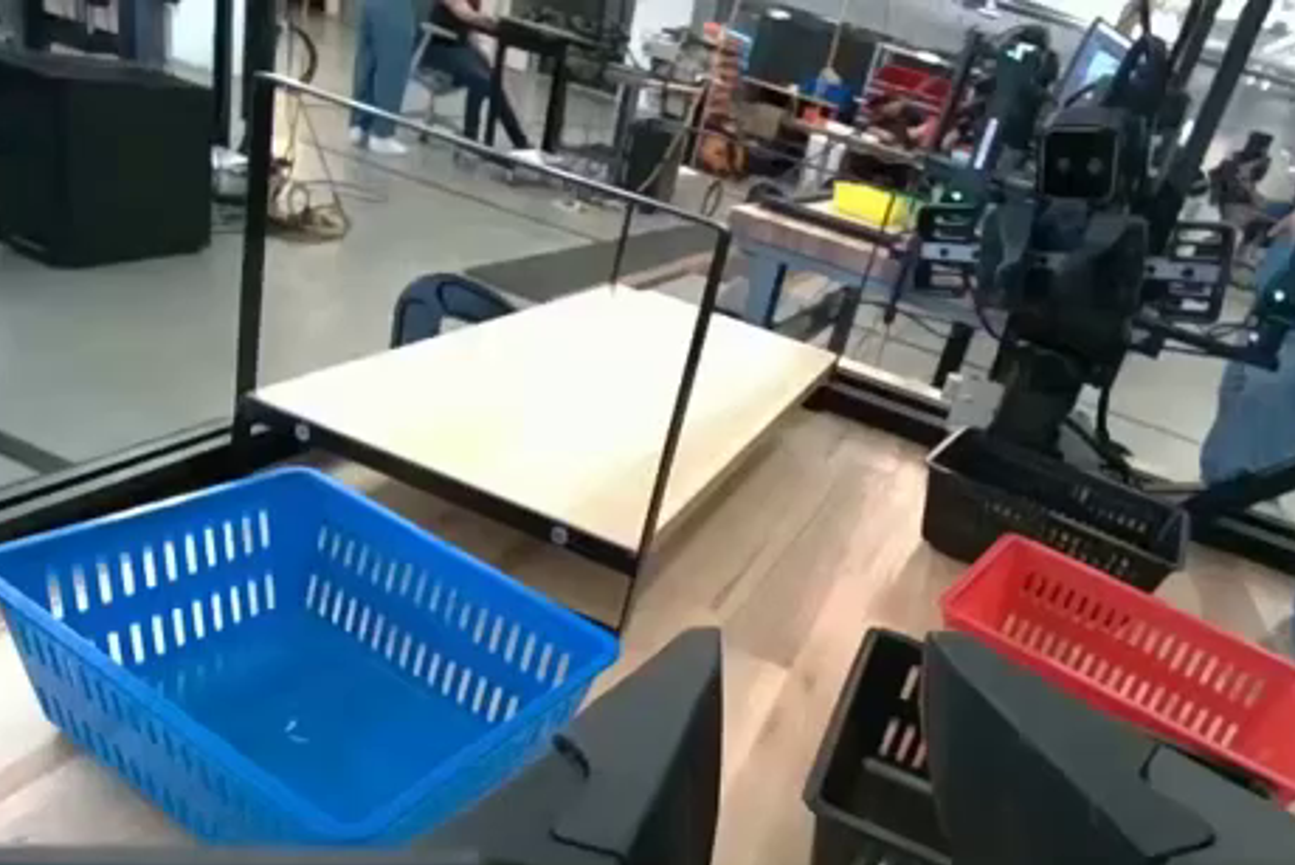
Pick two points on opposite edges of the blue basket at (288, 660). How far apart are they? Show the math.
True span ≈ 12.4 cm
Opposite edges: (174, 818), (356, 494)
Span in pixels = √((356 − 174)² + (818 − 494)²) = 372 px
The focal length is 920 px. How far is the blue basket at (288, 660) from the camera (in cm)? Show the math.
Depth = focal length × true span ÷ span in pixels = 920 × 12.4 ÷ 372 = 30.7 cm
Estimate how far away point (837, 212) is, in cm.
209.5
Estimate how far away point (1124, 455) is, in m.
0.74
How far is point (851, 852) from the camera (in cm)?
26.8
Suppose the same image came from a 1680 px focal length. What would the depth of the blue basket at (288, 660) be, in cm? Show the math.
Depth = focal length × true span ÷ span in pixels = 1680 × 12.4 ÷ 372 = 56.0 cm
